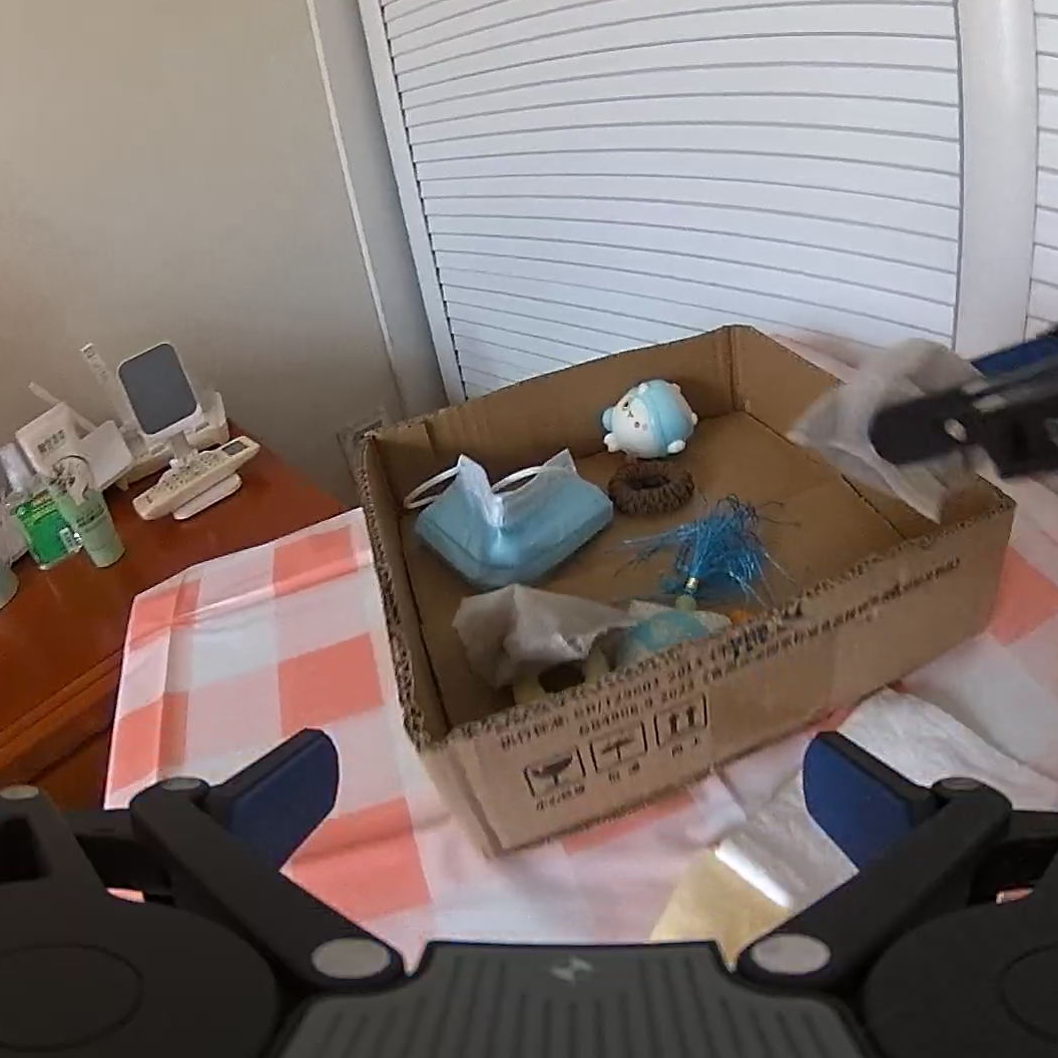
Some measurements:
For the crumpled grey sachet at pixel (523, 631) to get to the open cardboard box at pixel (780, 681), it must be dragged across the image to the right.
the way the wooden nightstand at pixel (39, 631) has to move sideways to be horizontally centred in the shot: right.
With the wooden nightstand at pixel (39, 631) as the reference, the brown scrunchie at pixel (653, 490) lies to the right in the picture.
